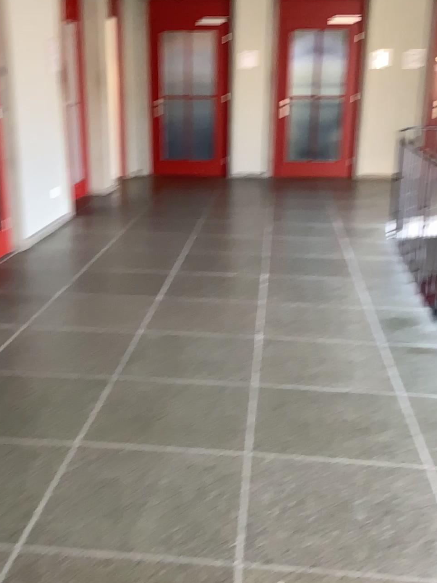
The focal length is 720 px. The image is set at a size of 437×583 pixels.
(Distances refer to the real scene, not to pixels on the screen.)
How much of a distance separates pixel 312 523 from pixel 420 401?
46.7 inches

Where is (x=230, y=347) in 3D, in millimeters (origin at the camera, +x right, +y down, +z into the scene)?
(67, 308, 3987)

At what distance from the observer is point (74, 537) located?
2307mm

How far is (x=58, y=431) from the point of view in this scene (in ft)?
9.82

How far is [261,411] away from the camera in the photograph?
3.24m

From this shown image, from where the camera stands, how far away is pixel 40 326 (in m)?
4.22

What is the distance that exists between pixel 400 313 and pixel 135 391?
2001 millimetres

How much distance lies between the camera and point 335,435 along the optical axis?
119 inches

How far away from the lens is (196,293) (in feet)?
16.0

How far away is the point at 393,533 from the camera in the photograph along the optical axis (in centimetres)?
238

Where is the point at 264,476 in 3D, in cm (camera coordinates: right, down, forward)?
(17, 69, 270)

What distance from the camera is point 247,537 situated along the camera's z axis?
233cm

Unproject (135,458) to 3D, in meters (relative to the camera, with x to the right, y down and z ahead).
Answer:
(-0.32, 0.65, 2.79)

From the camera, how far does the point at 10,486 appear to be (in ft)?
8.48
